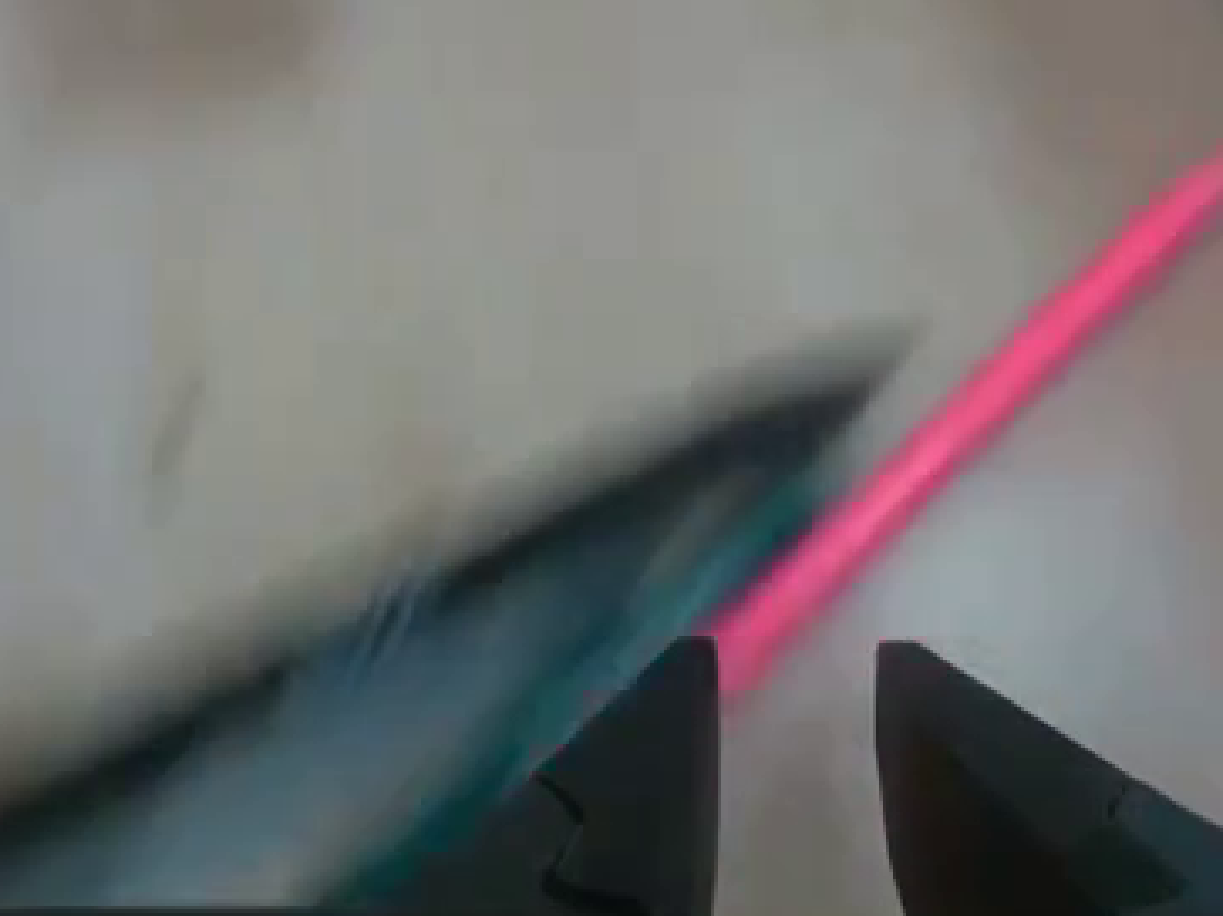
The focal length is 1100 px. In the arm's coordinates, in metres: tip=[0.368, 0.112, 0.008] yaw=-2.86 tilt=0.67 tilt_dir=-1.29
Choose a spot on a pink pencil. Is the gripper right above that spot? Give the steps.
Pink pencil: pixel (776, 607)
Where the gripper would land: (779, 714)
Offset right in the picture ≈ -0.001 m
Offset up in the picture ≈ 0.013 m
Picture right, in the arm's axes = (cos(yaw), sin(yaw)) = (cos(-2.86), sin(-2.86)) = (-0.961, -0.278)
Picture up, in the arm's axes = (-sin(yaw), cos(yaw)) = (0.278, -0.961)
Move = offset right · picture right + offset up · picture up = -0.001 · (-0.961, -0.278) + 0.013 · (0.278, -0.961) = (0.005, -0.012) m
Goal = tip + move = (0.368, 0.112) + (0.005, -0.012) = (0.373, 0.100) m
Distance to move = √(0.005² + (-0.012)²) = 0.013 m
Lined up (within 0.02 m)? 0.013 < 0.02, so yes
